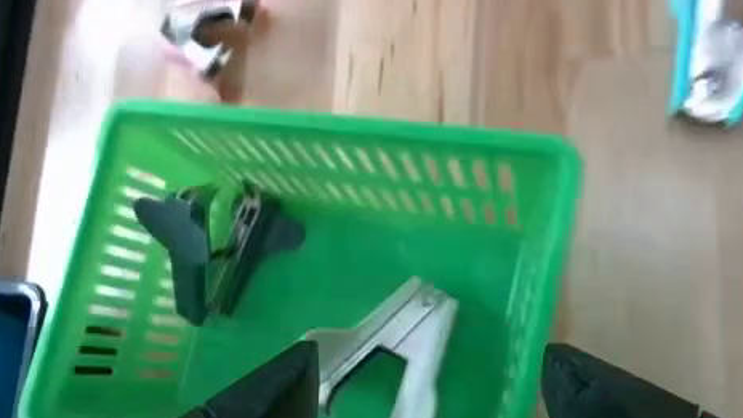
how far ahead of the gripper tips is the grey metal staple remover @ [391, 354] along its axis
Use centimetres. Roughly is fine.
6

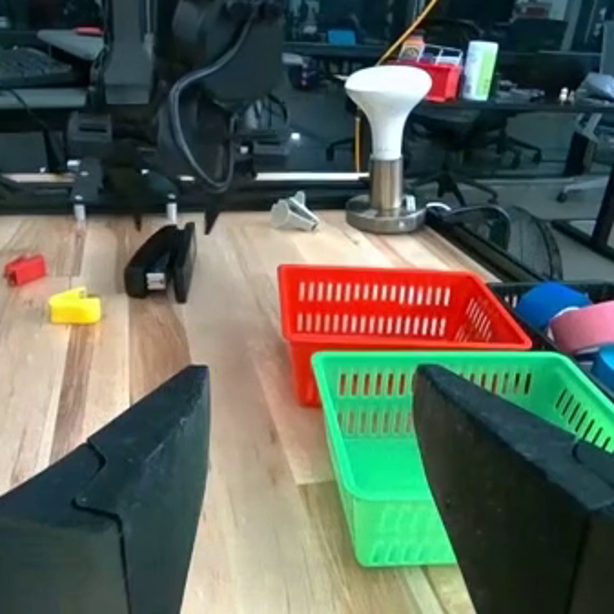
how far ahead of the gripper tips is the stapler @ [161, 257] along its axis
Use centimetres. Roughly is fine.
42

